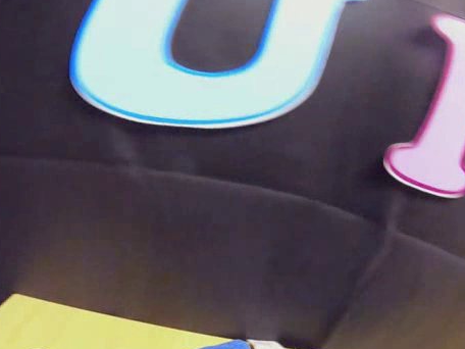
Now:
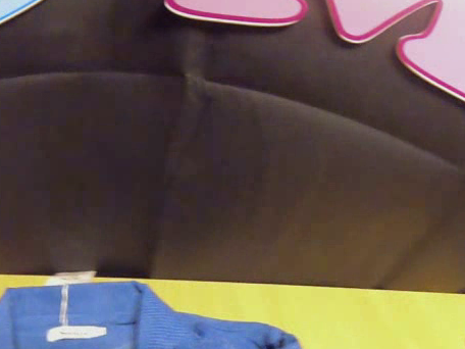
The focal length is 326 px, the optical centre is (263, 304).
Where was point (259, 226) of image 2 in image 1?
[402, 325]
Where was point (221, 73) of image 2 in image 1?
[408, 228]
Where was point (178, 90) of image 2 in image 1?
[379, 234]
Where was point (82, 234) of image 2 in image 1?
[277, 315]
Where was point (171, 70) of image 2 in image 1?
[377, 219]
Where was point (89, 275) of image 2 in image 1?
[276, 344]
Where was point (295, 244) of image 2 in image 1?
[420, 338]
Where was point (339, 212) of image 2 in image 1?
[452, 319]
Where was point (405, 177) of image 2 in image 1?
out of view
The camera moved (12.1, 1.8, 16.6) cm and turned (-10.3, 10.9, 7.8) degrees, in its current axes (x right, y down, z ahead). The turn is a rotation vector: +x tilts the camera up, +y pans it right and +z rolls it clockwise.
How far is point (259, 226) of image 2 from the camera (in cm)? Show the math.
Match in image 1: (402, 325)
Lens distortion: too large to triangulate
Estimated depth ≈ 32.6 cm
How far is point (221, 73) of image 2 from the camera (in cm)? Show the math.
Match in image 1: (408, 228)
Lens distortion: too large to triangulate
Estimated depth ≈ 19.1 cm
